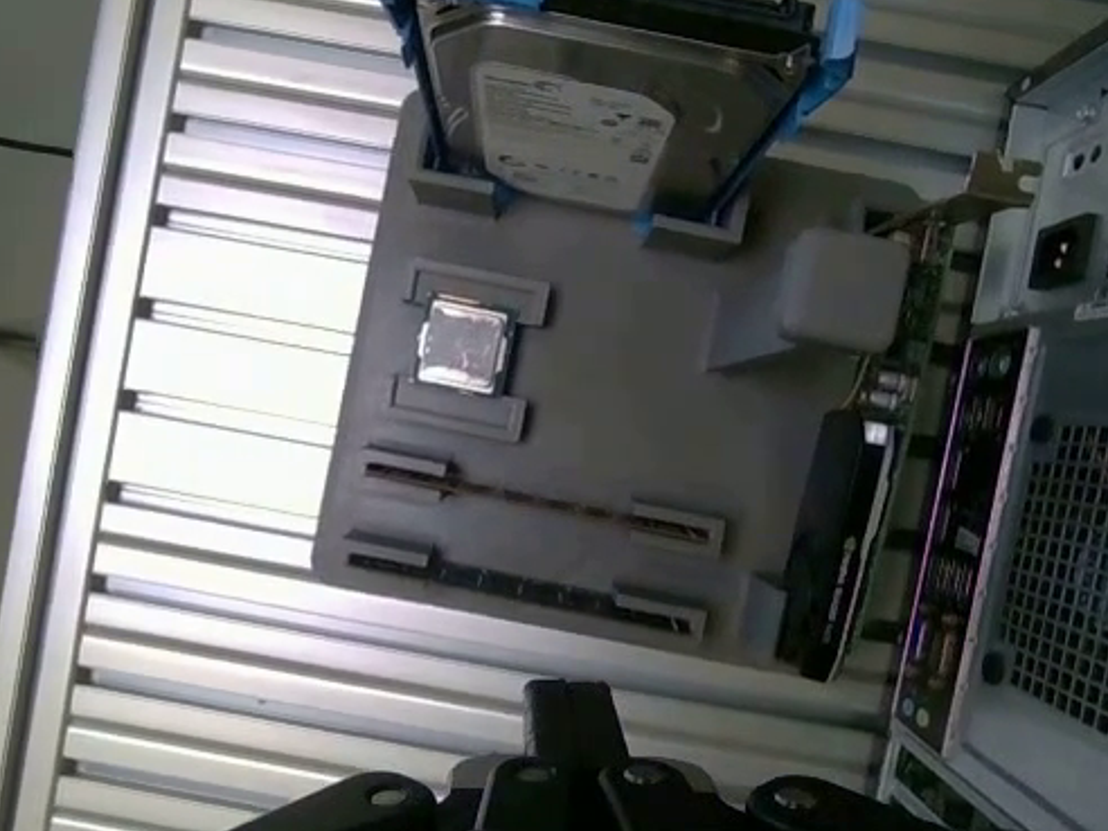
(1) Determine whether the small square silver processor chip seen at (467, 336) is narrower than 2 cm.
(A) No
(B) Yes
Solution: (A) No
(2) depth of the small square silver processor chip seen at (467, 336)
(A) 65.3 cm
(B) 35.2 cm
Solution: (B) 35.2 cm
